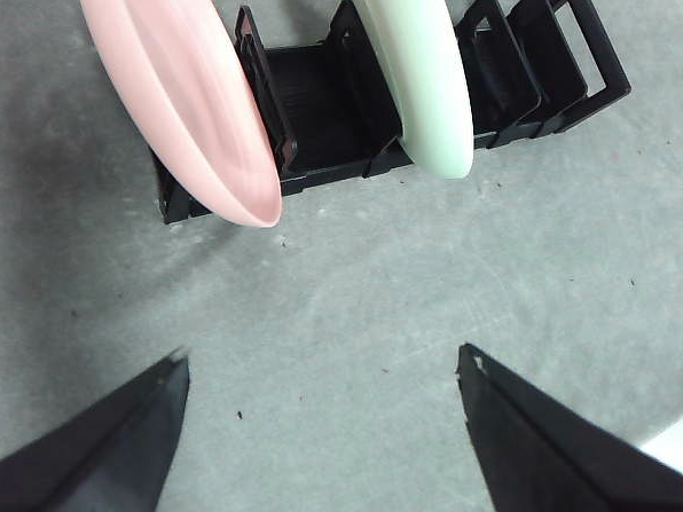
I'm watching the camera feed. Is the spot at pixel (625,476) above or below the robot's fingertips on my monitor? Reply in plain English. The spot at pixel (625,476) appears below the robot's fingertips in the photo.
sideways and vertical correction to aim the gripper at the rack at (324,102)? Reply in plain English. 0.001 metres left and 0.026 metres up to line up with the rack.
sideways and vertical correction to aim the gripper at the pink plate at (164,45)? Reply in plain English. 0.094 metres left and 0.069 metres up to line up with the pink plate.
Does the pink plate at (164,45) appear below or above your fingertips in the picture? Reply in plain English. In the picture, the pink plate at (164,45) is above the fingertips.
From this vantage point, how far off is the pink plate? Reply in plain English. Its depth is about 0.301 metres.
